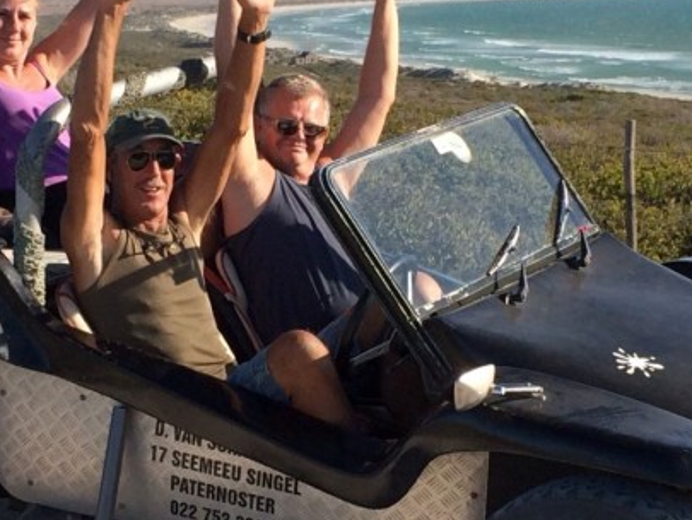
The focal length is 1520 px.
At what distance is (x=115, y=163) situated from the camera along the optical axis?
452cm

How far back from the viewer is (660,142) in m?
27.0

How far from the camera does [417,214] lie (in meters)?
4.23

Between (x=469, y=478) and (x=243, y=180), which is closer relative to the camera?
(x=469, y=478)

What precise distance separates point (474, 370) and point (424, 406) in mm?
547

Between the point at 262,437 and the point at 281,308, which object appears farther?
the point at 281,308

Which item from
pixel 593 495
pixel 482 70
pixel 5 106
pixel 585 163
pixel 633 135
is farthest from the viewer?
pixel 482 70

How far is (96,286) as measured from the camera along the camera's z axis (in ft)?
14.4

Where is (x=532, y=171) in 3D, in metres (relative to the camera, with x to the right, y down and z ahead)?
(0.57, -0.27, 4.67)

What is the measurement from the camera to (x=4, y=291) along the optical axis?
4.29m

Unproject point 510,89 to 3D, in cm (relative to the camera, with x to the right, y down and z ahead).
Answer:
(566, -587, 5286)

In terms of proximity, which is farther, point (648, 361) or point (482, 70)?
point (482, 70)

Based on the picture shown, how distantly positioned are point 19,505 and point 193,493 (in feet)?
2.44

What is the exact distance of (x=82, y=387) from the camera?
429 cm

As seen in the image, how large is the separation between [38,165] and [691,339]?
188 centimetres

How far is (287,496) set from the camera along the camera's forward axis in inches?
161

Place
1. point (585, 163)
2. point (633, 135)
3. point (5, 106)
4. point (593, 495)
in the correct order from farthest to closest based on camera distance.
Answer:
point (585, 163), point (633, 135), point (5, 106), point (593, 495)

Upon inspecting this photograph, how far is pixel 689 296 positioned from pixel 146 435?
1.61m

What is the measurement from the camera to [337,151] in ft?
18.8

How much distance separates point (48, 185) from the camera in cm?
523

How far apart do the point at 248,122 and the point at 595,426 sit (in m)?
1.58

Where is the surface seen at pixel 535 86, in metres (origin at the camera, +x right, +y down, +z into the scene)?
(6.90, -6.30, 55.70)

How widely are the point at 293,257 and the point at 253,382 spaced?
558mm
